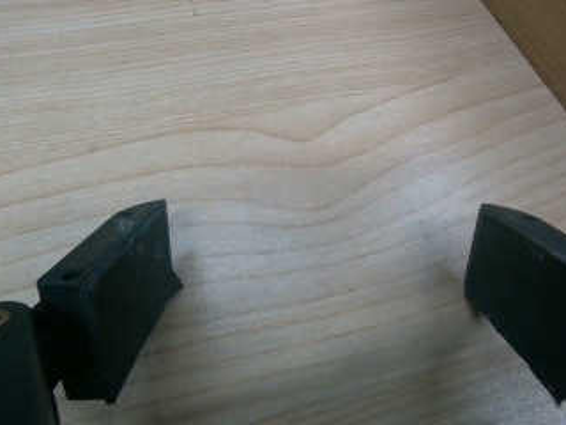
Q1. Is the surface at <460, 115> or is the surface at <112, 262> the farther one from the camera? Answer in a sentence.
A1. That's the surface at <460, 115>.

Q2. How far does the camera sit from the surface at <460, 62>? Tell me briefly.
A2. Around 5.5 inches.

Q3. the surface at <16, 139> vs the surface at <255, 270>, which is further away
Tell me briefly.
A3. the surface at <16, 139>

